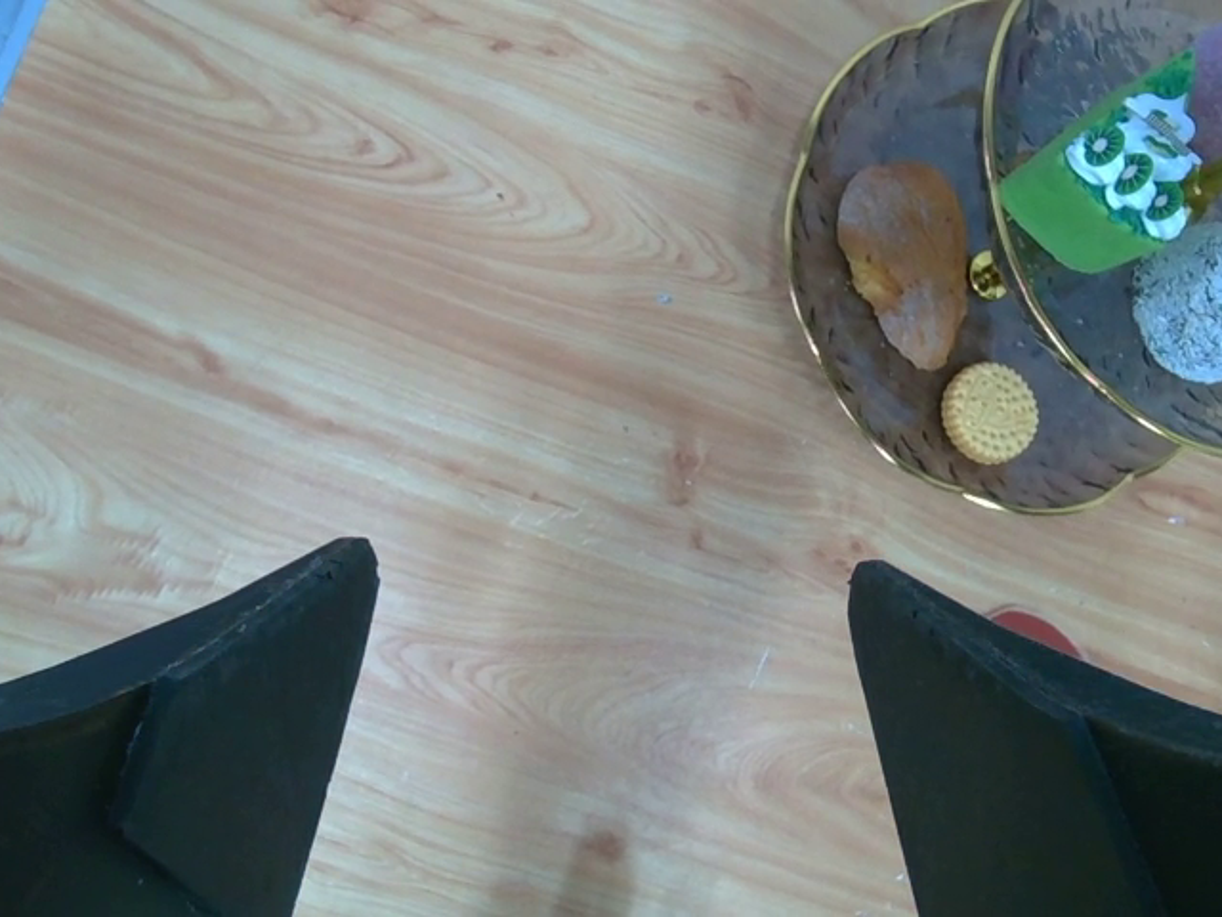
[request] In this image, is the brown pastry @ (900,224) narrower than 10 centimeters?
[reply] yes
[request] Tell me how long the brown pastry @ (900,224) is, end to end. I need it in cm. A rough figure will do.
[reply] around 9 centimeters
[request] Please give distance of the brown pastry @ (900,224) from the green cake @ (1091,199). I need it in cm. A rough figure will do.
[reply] around 13 centimeters
